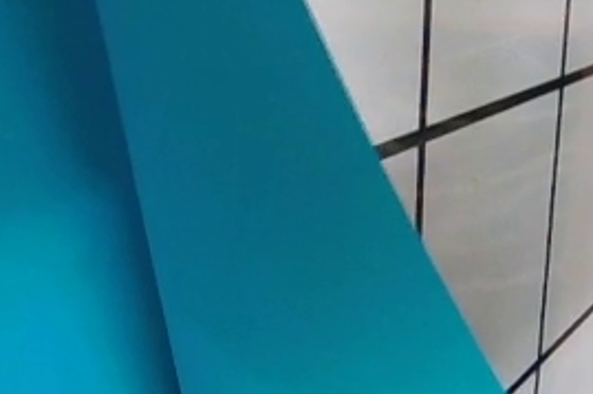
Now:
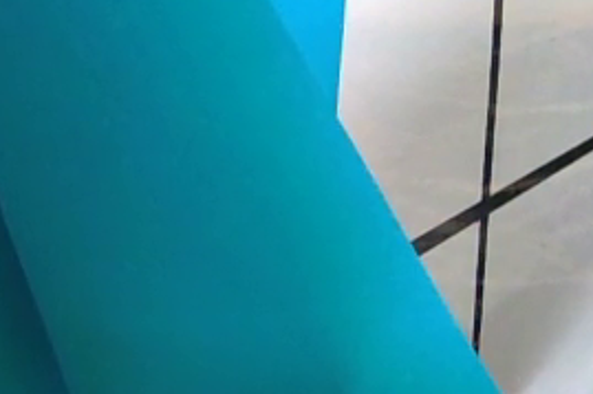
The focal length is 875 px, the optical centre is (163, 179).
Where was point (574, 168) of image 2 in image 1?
[503, 120]
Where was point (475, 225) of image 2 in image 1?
[413, 152]
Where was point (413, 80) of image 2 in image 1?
[360, 19]
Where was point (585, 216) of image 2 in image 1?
[515, 165]
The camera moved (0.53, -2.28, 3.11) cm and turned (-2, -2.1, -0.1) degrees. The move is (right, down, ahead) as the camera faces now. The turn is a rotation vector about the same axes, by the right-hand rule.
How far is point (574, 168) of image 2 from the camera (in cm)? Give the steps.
Same point in image 1: (503, 120)
Lens distortion: small
Without the rotation = (503, 120) rotated by (2, 2.1, 0.1) degrees = (542, 89)
Parallax in y = 89 - 168 = -79 px
Pixels from centre = 89 - 179 = -90 px
Depth = (focal length * move down - pixels from centre * move ahead) / parallax = (875 * (-2.28) - (-90) * 3.11) / (-79) = (-1995 - (-279.9)) / (-79) = -1715.1 / (-79) = 21.7 cm
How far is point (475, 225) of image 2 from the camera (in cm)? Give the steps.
Same point in image 1: (413, 152)
Lens distortion: small
Without the rotation = (413, 152) rotated by (2, 2.1, 0.1) degrees = (449, 121)
Parallax in y = 121 - 225 = -104 px
Pixels from centre = 121 - 179 = -58 px
Depth = (focal length * move down - pixels from centre * move ahead) / parallax = (875 * (-2.28) - (-58) * 3.11) / (-104) = (-1995 - (-180.38)) / (-104) = -1814.62 / (-104) = 17.4 cm
